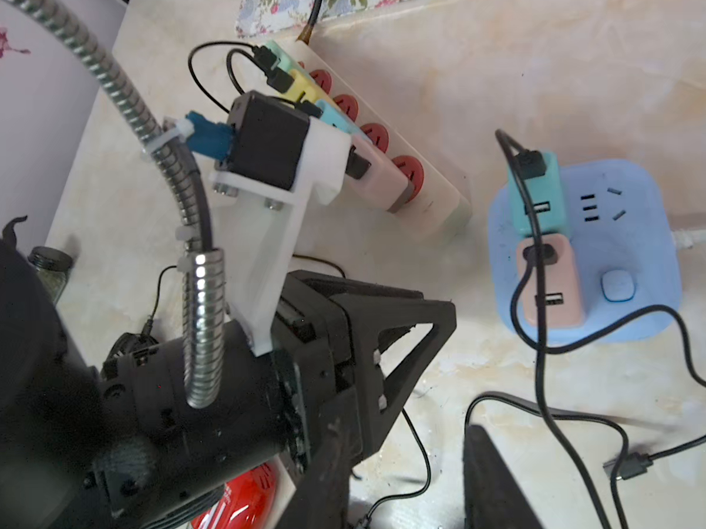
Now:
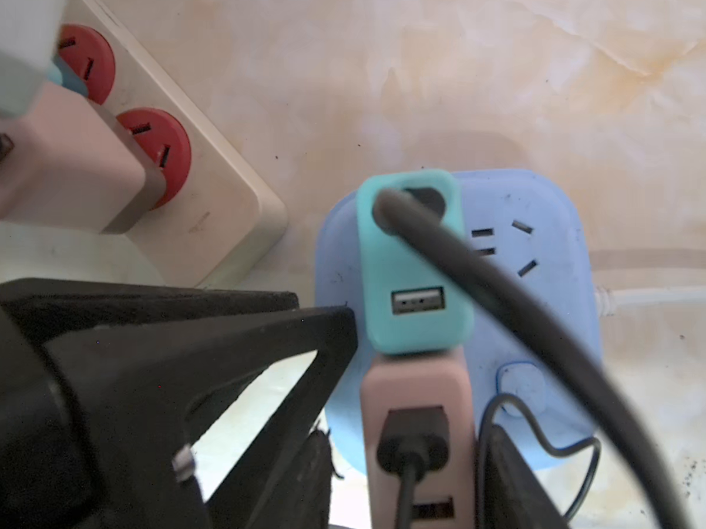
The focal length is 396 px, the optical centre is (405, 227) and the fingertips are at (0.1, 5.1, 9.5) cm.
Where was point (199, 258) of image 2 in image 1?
[429, 224]
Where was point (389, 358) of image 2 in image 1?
[527, 236]
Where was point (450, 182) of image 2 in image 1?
[550, 154]
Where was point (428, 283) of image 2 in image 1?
[541, 200]
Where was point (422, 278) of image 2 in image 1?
[538, 199]
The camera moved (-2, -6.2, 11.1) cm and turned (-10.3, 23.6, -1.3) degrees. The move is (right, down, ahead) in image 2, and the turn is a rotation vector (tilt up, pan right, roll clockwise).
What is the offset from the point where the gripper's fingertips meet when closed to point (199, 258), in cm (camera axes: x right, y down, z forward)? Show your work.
In image 1: (429, 224)
Lens distortion: small
Without the rotation = (429, 224) rotated by (10.3, -23.6, 1.3) degrees = (259, 147)
Disparity in y = 147 - 258 = -111 px
Pixels from centre = 147 - 227 = -80 px
Depth = (focal length × move down - pixels from centre × move ahead) / disparity = (396 × (-6.2) - (-80) × 11.1) / (-111) = (-2455.2 - (-888)) / (-111) = -1567.2 / (-111) = 14.1 cm
Right of the camera = (x - centre x) × depth / focal length = (199 - 405) × 14.1 / 396 = -7.3 cm
Down from the camera = (y - centre y) × depth / focal length = (258 - 227) × 14.1 / 396 = 1.1 cm
From the fingertips = (right, down, depth) - fingertips = (-7.3, 1.1, 14.1) - (0.1, 5.1, 9.5) = (-7.4, -4.0, 4.6) cm
Between the fingers? no
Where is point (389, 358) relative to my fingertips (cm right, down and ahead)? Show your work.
In image 1: (527, 236)
Lens distortion: small
Without the rotation = (527, 236) rotated by (10.3, -23.6, 1.3) degrees = (361, 165)
Disparity in y = 165 - 358 = -193 px
Pixels from centre = 165 - 227 = -62 px
Depth = (focal length × move down - pixels from centre × move ahead) / disparity = (396 × (-6.2) - (-62) × 11.1) / (-193) = (-2455.2 - (-688.2)) / (-193) = -1767 / (-193) = 9.2 cm
Right of the camera ≈ -0.4 cm
Down from the camera ≈ 2.8 cm
From the fingertips = (right, down, depth) - fingertips = (-0.4, 2.8, 9.2) - (0.1, 5.1, 9.5) = (-0.5, -2.3, -0.3) cm
Between the fingers? no
